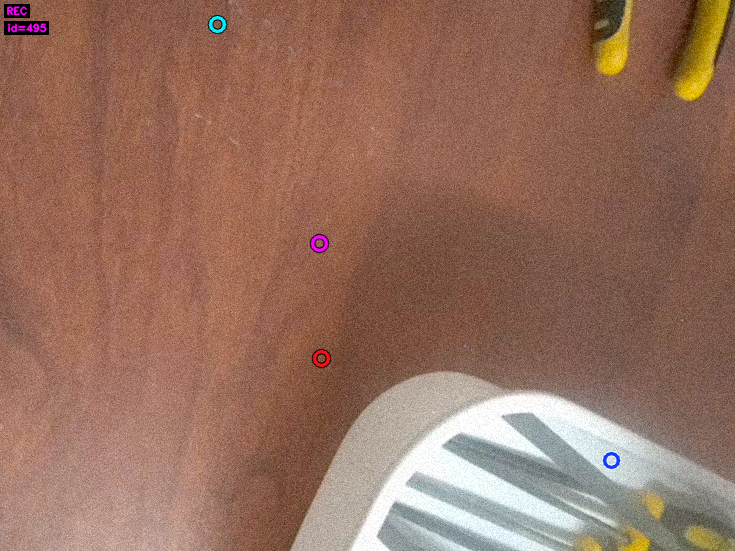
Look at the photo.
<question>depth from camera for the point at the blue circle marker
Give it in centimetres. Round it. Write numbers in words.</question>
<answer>thirty centimetres</answer>
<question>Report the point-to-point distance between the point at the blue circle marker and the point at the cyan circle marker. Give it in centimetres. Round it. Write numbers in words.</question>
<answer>twenty-three centimetres</answer>
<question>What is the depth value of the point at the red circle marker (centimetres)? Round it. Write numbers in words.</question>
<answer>twenty-six centimetres</answer>
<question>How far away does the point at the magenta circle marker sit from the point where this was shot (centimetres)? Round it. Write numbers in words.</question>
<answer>twenty-five centimetres</answer>
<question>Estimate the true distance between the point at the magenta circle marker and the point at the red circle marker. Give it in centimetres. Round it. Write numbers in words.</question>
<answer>four centimetres</answer>
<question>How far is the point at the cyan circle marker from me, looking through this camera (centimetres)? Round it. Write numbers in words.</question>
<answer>twenty-three centimetres</answer>
